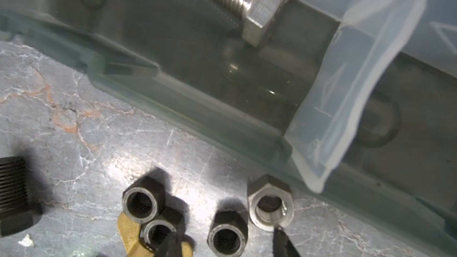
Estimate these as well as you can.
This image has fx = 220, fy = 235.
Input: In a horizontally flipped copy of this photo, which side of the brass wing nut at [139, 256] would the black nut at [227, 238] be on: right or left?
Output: left
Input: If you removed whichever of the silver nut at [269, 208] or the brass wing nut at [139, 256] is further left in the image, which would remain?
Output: the silver nut
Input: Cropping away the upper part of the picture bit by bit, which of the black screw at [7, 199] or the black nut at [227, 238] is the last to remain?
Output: the black nut
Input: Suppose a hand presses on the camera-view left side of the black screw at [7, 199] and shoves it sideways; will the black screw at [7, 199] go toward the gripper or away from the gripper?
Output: toward the gripper
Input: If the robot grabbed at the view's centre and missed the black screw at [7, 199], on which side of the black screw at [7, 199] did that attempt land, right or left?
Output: right
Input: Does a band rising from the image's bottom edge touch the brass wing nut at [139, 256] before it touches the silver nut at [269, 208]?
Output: yes
